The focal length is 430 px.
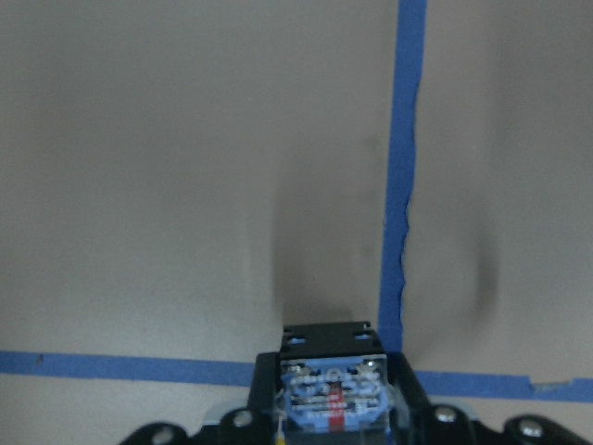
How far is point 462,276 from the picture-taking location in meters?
0.16

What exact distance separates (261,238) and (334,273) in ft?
0.10

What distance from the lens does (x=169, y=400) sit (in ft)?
0.56

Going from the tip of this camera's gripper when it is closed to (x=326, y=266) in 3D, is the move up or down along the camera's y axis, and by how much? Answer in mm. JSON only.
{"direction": "up", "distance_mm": 42}

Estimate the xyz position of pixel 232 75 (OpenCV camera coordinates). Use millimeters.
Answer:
(-24, -53, 155)

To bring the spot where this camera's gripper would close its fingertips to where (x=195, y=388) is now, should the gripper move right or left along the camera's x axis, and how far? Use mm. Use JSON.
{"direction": "left", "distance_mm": 53}

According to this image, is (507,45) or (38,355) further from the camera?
(38,355)

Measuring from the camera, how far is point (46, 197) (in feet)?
0.54

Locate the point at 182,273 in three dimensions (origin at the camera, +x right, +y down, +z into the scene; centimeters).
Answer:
(-4.4, 1.9, 16.5)

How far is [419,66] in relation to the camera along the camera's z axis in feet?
0.50

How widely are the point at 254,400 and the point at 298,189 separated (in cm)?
7.4

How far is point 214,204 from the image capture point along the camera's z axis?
0.529 feet

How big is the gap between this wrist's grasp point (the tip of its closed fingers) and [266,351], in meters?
0.03

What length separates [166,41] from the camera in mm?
154

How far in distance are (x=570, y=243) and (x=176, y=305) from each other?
0.489 feet

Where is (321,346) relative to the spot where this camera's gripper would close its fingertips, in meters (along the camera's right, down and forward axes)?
(-0.004, -0.016, -0.015)

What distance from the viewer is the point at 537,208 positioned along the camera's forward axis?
0.510ft

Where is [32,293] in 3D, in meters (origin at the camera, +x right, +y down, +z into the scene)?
(-0.105, 0.027, 0.169)

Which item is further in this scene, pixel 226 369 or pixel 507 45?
pixel 226 369

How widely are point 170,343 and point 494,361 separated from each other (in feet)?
0.41

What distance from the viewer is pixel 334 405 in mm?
136

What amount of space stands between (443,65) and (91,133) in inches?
5.12

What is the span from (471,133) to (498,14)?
4.1cm

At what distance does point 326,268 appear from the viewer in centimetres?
16.2
